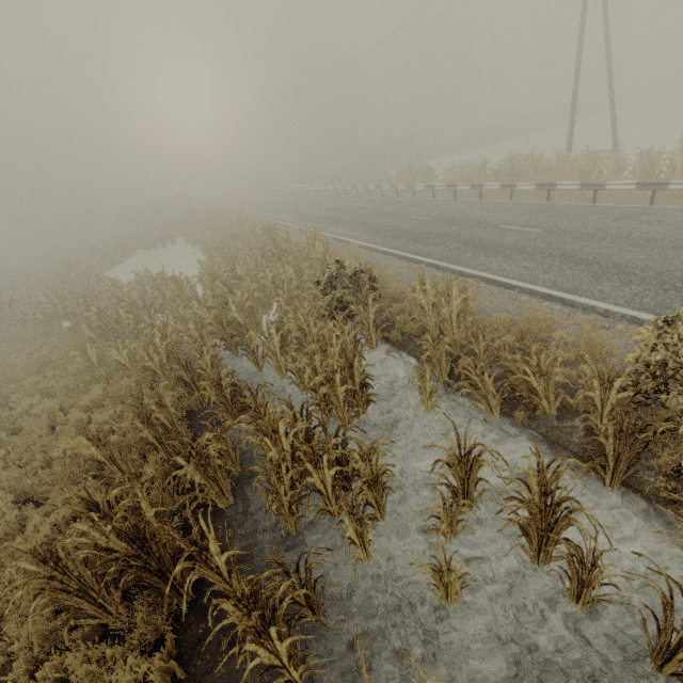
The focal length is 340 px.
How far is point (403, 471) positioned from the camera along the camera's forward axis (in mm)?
5980

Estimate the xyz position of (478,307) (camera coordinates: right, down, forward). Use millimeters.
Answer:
(3771, -924, 9391)

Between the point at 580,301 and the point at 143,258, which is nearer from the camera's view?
the point at 580,301

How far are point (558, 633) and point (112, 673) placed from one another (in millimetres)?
5271

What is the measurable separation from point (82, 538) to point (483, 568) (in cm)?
498

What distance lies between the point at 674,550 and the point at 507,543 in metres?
1.89

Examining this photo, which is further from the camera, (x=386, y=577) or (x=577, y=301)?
(x=577, y=301)

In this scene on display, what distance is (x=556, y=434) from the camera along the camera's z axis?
5691mm

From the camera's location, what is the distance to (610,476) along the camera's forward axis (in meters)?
4.71

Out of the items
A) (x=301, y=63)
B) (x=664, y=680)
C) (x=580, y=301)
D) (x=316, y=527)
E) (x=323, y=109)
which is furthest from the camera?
(x=323, y=109)

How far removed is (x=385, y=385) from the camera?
8.02 meters

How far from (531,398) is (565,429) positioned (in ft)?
2.27

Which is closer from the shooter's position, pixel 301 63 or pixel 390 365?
pixel 390 365

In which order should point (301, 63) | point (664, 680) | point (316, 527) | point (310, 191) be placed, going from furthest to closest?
1. point (301, 63)
2. point (310, 191)
3. point (316, 527)
4. point (664, 680)

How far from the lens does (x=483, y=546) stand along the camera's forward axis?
4699 mm

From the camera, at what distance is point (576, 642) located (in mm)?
3709

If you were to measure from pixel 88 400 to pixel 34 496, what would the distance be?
2.87 meters

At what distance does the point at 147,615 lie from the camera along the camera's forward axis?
437 cm

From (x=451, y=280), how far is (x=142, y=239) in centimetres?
3425

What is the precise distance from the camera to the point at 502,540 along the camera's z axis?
4711mm
